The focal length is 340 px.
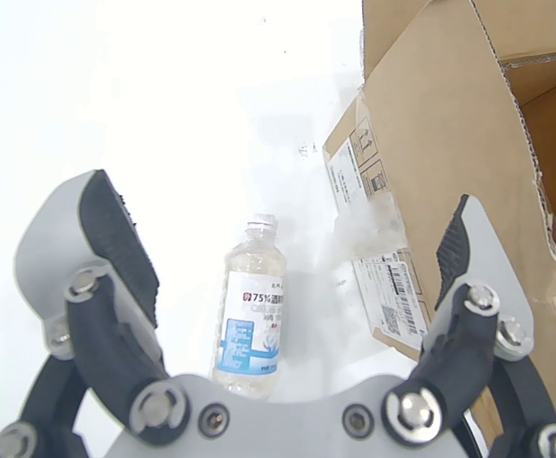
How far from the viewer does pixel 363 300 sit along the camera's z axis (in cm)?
39.7

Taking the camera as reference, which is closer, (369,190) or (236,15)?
(369,190)

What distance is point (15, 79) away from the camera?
38.5cm

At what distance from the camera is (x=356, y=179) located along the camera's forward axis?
0.31m

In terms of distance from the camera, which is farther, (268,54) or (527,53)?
(268,54)

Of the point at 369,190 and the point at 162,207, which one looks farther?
the point at 162,207

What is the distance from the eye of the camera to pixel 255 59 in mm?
423

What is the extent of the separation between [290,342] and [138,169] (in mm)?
262

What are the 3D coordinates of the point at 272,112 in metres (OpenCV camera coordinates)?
(-0.007, -0.149, 0.418)

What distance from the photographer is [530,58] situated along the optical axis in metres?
0.28

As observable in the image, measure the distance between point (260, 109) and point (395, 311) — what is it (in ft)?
0.92

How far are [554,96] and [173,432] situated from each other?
0.51 metres

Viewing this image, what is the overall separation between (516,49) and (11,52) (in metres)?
0.56

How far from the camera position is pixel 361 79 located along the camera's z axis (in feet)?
1.45

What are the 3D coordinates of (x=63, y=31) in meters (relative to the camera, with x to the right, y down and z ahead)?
(-0.276, -0.250, 0.398)

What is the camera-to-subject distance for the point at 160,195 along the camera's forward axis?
391 mm

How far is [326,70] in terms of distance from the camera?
433 mm

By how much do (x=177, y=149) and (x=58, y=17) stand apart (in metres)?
0.24

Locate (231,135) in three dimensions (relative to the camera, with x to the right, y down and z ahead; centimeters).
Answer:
(-5.7, -11.5, 40.8)

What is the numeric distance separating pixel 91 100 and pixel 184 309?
0.895 ft

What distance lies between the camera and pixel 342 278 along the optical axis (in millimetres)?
410
